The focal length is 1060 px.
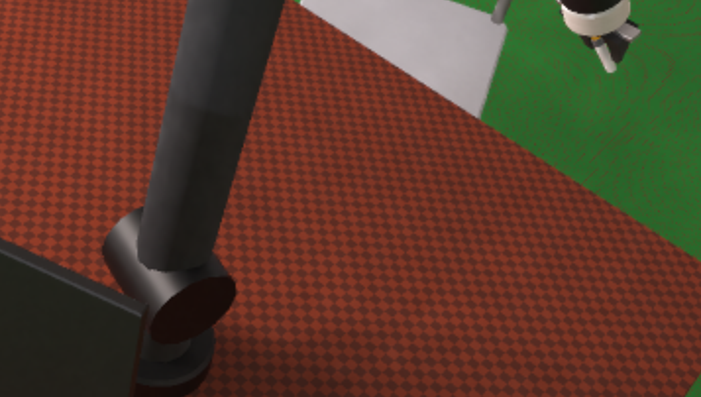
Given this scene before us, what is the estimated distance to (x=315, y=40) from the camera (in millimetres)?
1416

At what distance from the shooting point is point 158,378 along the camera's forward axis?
952mm

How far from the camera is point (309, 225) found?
1179 mm

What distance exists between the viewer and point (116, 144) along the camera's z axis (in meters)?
1.193

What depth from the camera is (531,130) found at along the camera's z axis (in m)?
2.909

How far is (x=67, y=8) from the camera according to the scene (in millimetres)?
1342

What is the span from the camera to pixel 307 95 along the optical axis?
4.374 ft
